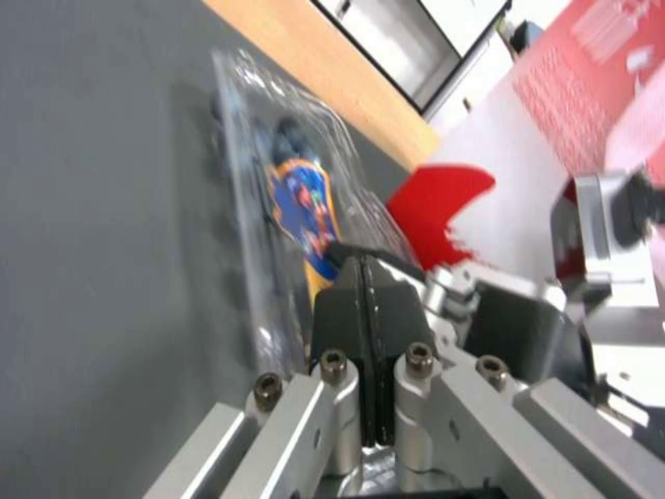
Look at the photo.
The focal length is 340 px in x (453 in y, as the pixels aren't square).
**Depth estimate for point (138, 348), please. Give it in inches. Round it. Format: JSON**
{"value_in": 6}

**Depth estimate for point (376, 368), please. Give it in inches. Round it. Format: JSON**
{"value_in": 4}

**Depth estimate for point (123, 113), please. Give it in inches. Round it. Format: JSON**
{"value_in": 7}

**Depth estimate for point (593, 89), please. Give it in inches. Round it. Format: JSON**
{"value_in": 9}

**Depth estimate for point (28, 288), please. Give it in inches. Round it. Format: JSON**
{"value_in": 5}

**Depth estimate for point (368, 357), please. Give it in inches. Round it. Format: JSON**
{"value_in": 4}

